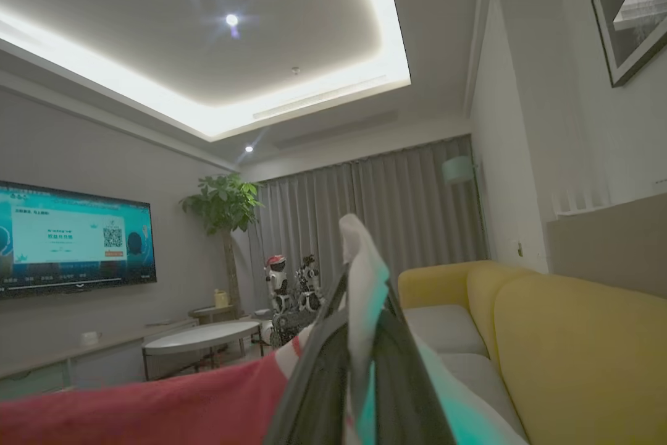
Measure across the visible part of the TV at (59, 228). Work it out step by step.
Physical size ≈ 70.1 cm
Edge pixels: (59, 190), (59, 292)
Size in pixels = 292 - 190 = 102 px
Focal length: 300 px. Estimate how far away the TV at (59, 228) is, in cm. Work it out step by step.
Depth = focal length × physical size / size in pixels = 300 × 70.1 / 102 = 206.2 cm
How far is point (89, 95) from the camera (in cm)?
231.7
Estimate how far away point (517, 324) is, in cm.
87.9
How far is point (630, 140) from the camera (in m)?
1.143
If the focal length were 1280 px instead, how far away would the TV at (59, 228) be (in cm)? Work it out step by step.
Depth = focal length × physical size / size in pixels = 1280 × 70.1 / 102 = 879.7 cm
